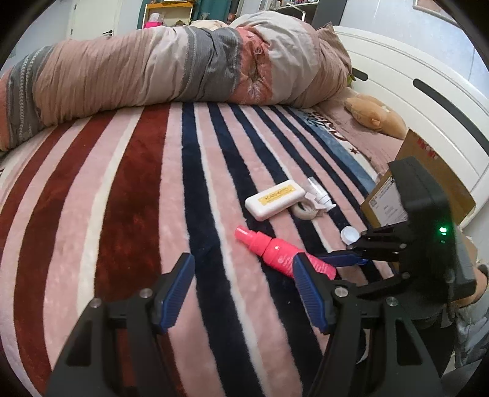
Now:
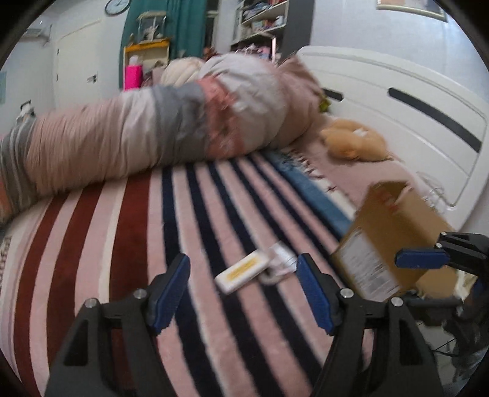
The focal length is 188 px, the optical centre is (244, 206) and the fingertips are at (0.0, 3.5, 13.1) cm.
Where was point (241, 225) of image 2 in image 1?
[271, 158]
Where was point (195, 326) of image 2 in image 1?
[218, 256]
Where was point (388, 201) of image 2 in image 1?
[427, 147]
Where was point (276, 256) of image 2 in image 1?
[310, 190]
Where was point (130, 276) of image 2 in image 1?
[137, 191]
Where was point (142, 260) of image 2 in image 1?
[154, 177]
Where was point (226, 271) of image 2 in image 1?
[257, 195]
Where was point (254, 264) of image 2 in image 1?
[289, 192]
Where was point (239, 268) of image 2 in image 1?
[273, 194]
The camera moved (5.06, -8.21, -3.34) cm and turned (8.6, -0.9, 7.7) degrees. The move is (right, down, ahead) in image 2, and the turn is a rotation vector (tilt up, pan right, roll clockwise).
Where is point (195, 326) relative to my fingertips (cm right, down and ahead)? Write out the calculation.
Same point in image 1: (218, 256)
Lens distortion: too large to triangulate
Depth ≈ 21.5 cm
Right of the camera ≈ -6.8 cm
Down from the camera ≈ 16.7 cm
From the fingertips = (right, down, depth) - fingertips = (-6.8, 16.7, 21.5) - (0.0, 3.5, 13.1) = (-6.8, 13.2, 8.4) cm
Would closing now pinch that exact spot? no
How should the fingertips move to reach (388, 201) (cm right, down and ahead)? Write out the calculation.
Same point in image 1: (427, 147)
Lens distortion: too large to triangulate
Depth ≈ 19.3 cm
Right of the camera ≈ 18.9 cm
Down from the camera ≈ -0.6 cm
From the fingertips = (right, down, depth) - fingertips = (18.9, -0.6, 19.3) - (0.0, 3.5, 13.1) = (18.9, -4.1, 6.2) cm
Would closing now pinch that exact spot? no
